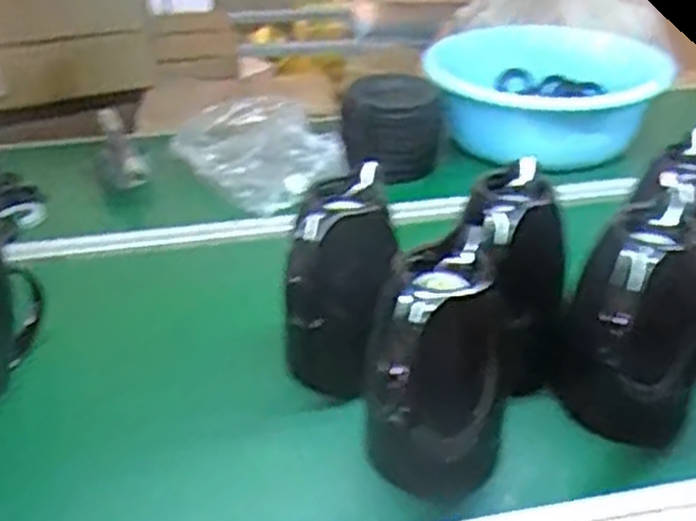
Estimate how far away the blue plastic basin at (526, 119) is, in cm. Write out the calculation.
Endpoints: (420, 60), (677, 74)
Actual span ≈ 42.8 cm
Span in the image = sqrt((677 - 420)^2 + (74 - 60)^2) = 257 px
Focal length ≈ 820 px
Depth = focal length * actual span / span in the image = 820 * 42.8 / 257 = 136.6 cm
